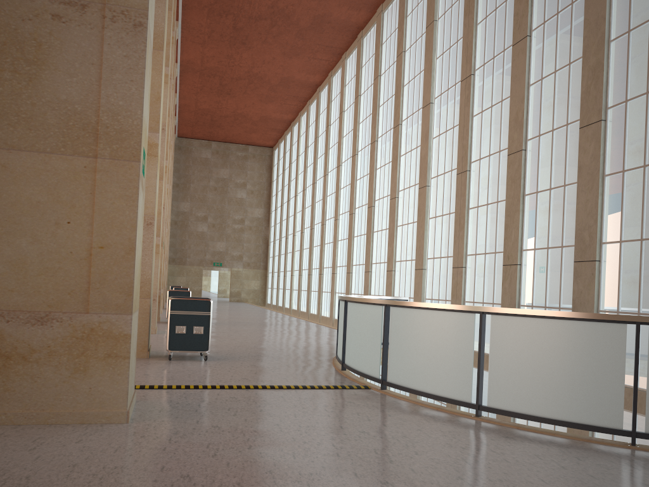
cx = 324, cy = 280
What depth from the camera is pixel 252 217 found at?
2442 inches

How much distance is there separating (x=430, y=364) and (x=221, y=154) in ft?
181

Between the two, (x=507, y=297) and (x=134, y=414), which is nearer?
(x=134, y=414)

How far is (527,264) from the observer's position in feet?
55.1

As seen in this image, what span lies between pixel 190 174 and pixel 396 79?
37443 mm

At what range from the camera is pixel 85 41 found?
7448mm

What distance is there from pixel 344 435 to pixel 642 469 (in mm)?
3555

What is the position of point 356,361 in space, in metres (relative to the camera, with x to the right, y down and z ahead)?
(0.69, 1.75, 12.15)

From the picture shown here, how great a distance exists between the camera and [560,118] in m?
15.7

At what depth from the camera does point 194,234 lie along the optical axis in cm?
6040

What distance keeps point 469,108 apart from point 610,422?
15.1 metres

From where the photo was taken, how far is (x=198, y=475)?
5.63 meters

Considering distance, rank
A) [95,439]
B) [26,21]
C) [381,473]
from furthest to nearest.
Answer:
[26,21] > [95,439] > [381,473]

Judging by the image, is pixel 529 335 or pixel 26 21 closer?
pixel 26 21

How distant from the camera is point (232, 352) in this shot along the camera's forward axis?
52.4 feet

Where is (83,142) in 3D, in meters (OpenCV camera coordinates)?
(-3.19, -1.83, 7.44)

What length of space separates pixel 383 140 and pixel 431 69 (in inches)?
233

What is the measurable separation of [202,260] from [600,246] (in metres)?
50.8

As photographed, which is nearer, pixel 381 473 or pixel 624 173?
pixel 381 473

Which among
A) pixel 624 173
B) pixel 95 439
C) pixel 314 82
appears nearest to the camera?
pixel 95 439

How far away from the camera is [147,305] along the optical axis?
13.9 m

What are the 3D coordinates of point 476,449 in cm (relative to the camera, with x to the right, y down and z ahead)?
(192, 213, 707)

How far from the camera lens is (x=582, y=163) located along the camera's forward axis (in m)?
14.5
